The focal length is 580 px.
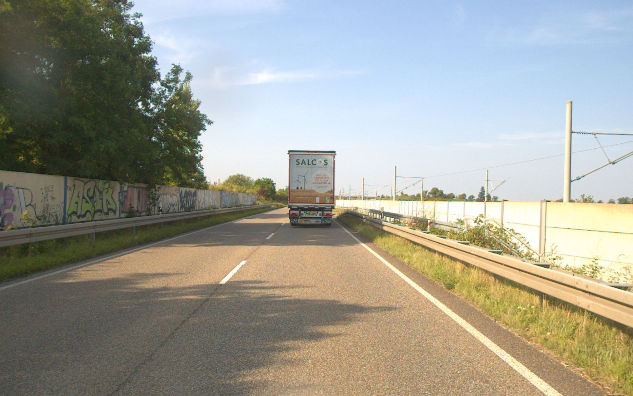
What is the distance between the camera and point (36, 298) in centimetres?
862

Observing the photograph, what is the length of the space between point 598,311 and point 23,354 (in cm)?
635

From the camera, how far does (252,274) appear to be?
11639 mm

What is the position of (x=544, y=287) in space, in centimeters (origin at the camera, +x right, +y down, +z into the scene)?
(282, 105, 713)

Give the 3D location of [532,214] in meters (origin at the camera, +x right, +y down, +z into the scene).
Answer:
(9.49, 0.70, 25.35)

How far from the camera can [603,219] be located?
21363mm

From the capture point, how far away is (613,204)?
2096 centimetres

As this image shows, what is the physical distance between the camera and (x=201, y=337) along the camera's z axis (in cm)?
634

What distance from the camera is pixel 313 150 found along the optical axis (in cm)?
3082

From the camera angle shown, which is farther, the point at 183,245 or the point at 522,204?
the point at 522,204

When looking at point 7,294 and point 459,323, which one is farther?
point 7,294

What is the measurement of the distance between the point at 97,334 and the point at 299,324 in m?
2.32

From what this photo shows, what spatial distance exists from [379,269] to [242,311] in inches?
211

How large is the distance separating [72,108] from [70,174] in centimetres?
363

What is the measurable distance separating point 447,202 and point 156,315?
42894 millimetres

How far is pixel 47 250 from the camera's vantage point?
13972 millimetres

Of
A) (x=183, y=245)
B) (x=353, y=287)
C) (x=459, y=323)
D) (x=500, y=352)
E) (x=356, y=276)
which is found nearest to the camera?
(x=500, y=352)

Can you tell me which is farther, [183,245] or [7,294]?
[183,245]

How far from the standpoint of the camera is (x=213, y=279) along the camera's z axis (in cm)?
1080

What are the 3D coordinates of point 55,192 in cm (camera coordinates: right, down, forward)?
(-895, -18, 1984)

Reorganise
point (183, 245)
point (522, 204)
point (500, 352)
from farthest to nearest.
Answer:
point (522, 204)
point (183, 245)
point (500, 352)

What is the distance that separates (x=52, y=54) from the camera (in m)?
20.4

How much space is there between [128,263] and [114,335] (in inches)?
286
